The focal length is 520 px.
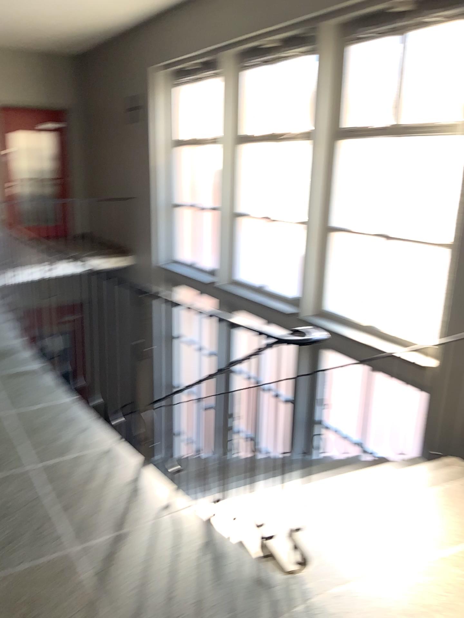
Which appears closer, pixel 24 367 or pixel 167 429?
pixel 167 429

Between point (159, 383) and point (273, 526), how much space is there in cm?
79

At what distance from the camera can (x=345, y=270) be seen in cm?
477

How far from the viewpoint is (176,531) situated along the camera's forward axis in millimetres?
2131

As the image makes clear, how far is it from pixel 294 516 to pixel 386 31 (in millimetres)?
3827

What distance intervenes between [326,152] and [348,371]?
2042 mm

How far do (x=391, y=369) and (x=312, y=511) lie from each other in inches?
94.8

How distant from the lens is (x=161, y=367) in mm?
2365

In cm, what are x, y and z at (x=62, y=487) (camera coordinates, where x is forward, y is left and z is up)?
(240, 79, -84)

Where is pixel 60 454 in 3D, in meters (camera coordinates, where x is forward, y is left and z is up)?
(2.67, 0.89, -0.76)

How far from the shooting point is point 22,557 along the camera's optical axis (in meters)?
1.98

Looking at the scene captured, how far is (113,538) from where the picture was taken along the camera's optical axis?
2.09m

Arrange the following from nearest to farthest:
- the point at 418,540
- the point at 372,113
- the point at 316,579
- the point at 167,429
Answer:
1. the point at 316,579
2. the point at 418,540
3. the point at 167,429
4. the point at 372,113

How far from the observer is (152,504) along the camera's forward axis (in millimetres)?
2297

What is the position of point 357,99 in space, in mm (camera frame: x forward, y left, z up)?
(4637, -1119, 1871)

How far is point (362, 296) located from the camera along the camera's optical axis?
4.68 metres

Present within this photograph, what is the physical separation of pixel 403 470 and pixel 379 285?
1942mm

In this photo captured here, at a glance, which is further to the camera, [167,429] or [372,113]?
[372,113]

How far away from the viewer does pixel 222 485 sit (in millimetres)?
2859

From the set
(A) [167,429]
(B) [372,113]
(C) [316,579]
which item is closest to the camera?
(C) [316,579]

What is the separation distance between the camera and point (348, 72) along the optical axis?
15.3 ft

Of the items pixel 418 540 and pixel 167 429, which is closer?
pixel 418 540

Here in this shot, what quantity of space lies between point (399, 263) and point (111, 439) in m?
2.81
